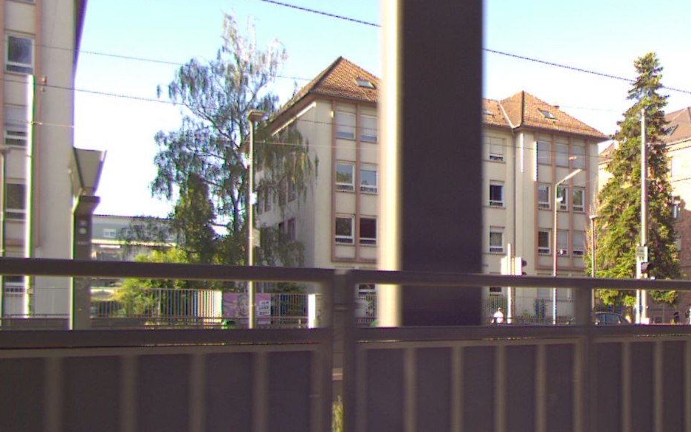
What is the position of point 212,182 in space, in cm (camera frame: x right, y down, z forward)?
(-697, -169, 4150)

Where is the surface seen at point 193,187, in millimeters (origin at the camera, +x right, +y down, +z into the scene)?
(-8348, -1428, 43481)

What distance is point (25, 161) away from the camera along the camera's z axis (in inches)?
1444

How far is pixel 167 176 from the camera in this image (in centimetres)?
4199

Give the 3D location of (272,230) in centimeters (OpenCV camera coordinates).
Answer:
(-424, 86, 4537)

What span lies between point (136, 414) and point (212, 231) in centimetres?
3604

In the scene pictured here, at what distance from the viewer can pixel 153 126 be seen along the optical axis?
4641 cm

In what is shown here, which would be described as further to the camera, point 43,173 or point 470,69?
point 43,173

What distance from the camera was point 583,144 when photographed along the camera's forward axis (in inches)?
2156

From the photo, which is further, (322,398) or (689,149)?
(689,149)

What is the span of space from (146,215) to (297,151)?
10.9m

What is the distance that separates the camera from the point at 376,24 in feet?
6.67

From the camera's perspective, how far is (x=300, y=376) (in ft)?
36.4

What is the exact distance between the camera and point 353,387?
37.2ft

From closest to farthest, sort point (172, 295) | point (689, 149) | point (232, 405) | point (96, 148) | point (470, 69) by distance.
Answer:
point (470, 69)
point (232, 405)
point (96, 148)
point (172, 295)
point (689, 149)

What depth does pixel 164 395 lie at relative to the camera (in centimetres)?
1042

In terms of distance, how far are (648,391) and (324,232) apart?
1753 inches

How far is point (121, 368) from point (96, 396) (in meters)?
6.42

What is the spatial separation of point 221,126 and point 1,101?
1150 cm

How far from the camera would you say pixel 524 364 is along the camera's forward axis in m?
1.86

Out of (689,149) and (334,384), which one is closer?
(334,384)

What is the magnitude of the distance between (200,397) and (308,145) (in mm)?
37424

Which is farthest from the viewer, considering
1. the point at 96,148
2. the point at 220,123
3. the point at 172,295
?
the point at 220,123
